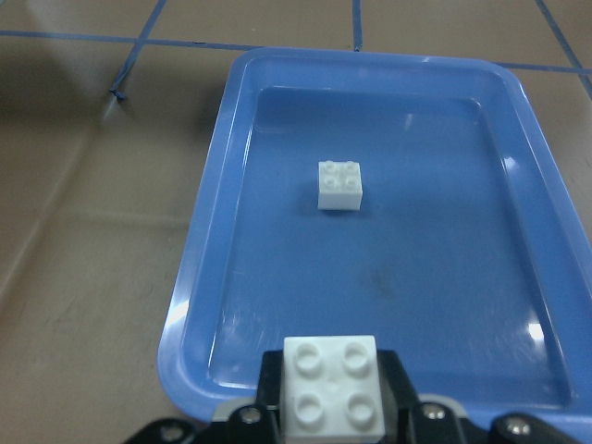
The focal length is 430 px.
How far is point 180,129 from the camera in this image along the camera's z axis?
390 millimetres

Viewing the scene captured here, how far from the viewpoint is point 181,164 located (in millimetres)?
363

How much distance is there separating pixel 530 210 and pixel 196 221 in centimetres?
24.7

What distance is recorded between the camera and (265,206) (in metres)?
0.34

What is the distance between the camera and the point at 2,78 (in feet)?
1.42

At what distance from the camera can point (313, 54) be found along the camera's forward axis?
1.344 ft

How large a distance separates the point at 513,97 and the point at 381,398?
0.34m

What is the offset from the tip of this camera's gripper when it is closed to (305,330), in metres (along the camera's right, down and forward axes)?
(-0.007, 0.011, 0.113)

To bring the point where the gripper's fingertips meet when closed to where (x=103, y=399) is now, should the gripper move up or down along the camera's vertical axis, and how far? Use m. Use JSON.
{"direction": "down", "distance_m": 0.044}

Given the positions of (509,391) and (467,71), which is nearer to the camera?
(509,391)

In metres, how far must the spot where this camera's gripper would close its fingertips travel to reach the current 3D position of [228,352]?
0.12

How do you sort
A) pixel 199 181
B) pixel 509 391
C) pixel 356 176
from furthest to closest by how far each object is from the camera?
pixel 199 181, pixel 356 176, pixel 509 391

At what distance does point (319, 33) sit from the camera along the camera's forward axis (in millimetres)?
496

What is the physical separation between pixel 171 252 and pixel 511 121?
30.4 centimetres

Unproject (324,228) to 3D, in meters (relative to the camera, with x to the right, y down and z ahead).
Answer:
(0.020, 0.005, 0.323)

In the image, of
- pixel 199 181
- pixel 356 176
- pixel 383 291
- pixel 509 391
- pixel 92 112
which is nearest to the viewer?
pixel 509 391

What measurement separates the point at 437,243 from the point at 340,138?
0.13 m

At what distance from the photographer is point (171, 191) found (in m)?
0.34

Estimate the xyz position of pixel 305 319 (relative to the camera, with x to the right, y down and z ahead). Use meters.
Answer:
(0.005, 0.063, 0.277)

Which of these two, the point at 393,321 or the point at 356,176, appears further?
the point at 356,176

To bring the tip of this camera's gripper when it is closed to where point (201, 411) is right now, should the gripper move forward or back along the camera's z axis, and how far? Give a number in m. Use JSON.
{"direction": "forward", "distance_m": 0.052}

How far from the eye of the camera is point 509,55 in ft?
1.57

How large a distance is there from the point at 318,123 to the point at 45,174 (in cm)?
23.6

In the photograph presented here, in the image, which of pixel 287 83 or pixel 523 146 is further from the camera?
pixel 287 83

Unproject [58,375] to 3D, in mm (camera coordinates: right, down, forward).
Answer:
(-141, 91, 253)

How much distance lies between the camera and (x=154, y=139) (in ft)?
1.25

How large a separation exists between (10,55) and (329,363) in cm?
50.0
